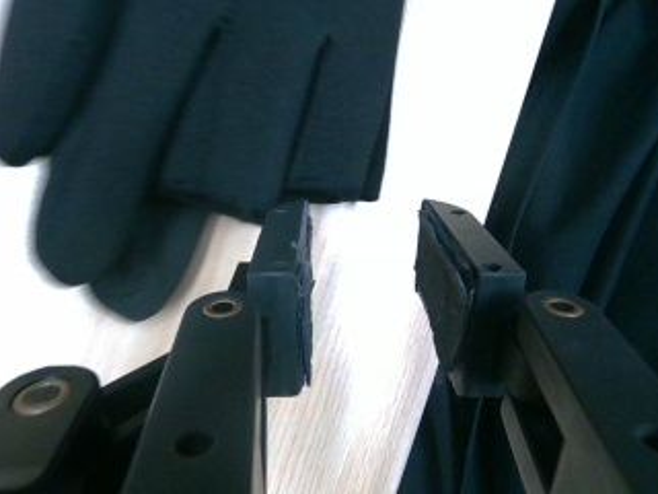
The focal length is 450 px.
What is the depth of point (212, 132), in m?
0.123
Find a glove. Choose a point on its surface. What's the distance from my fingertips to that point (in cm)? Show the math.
Where the fingertips would meet: pixel (355, 227), depth ≈ 10.8 cm
Glove: pixel (200, 108), depth ≈ 12.3 cm
Forward = object depth - fingertip depth = 12.3 - 10.8 = 1.5 cm
Right of the fingertips ≈ -4.2 cm
Down from the fingertips ≈ -3.4 cm
Distance = √(forward² + right² + down²) = √(1.5² + (-4.2)² + (-3.4)²) = 5.6 cm
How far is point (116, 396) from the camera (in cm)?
6.8
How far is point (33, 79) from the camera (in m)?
0.118
